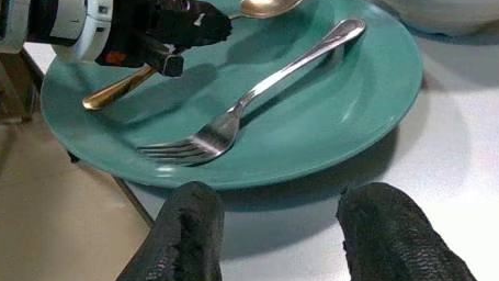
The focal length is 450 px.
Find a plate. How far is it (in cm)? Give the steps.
Pixel: (340, 102)
Edge pixels: (67, 148), (418, 51)
Span in the image = √((418 − 67)² + (148 − 51)²) = 364 px
True span ≈ 20.6 cm
Depth = focal length × true span ÷ span in the image = 450 × 20.6 ÷ 364 = 25.5 cm
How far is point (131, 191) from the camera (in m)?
0.240
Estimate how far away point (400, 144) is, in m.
0.251
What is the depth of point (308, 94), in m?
0.281
